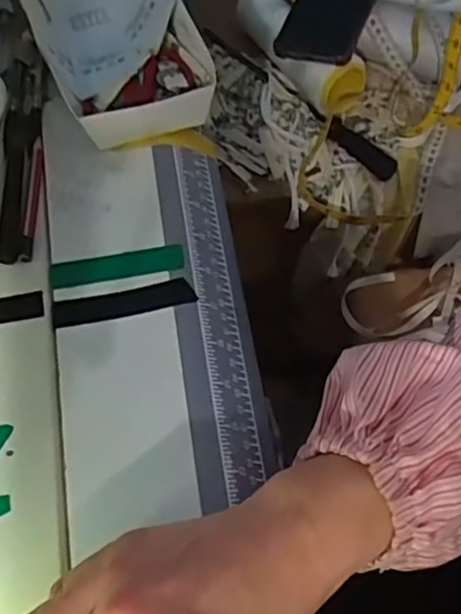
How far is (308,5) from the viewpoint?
0.741 metres

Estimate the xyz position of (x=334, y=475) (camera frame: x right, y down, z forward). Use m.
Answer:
(0.045, 0.073, 0.264)

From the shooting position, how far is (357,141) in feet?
2.115

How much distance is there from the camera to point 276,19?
69.3 centimetres

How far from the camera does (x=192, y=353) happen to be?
350 millimetres

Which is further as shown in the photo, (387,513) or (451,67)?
(451,67)

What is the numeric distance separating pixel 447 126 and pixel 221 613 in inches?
21.28

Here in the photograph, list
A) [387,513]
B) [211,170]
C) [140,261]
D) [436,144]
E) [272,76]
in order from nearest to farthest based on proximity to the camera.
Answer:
[387,513] < [140,261] < [211,170] < [436,144] < [272,76]

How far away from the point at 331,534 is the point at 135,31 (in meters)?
0.372

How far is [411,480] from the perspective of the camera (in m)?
0.255

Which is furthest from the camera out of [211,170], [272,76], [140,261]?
[272,76]

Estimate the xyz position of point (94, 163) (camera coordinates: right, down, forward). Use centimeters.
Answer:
(-8.4, -8.9, 42.6)

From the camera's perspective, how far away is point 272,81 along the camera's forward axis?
69.2 cm

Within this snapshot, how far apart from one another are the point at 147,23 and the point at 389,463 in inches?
13.97

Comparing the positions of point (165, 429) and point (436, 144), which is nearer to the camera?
point (165, 429)

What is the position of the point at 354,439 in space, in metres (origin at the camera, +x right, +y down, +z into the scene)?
(0.055, 0.059, 0.271)

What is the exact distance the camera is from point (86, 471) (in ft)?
1.052

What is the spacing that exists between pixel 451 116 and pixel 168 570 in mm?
543

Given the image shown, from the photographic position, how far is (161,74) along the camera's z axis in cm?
44.7

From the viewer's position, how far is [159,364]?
0.347 metres

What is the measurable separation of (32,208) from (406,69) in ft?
1.448

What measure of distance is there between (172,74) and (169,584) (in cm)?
32.7

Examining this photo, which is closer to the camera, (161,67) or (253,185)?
(161,67)
